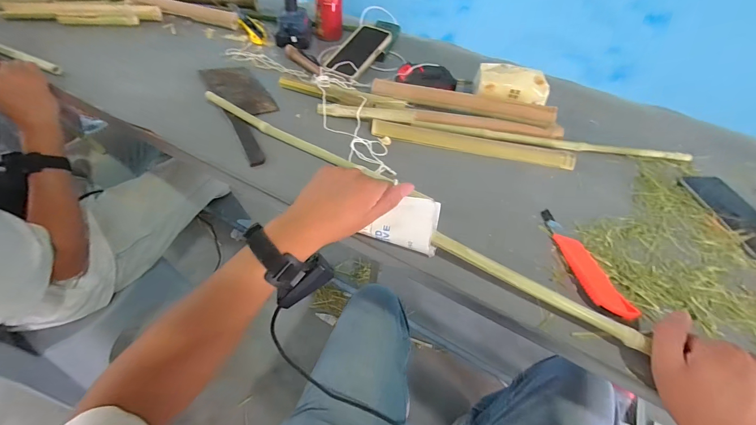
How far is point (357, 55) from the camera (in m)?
0.70
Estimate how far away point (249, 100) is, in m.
0.57
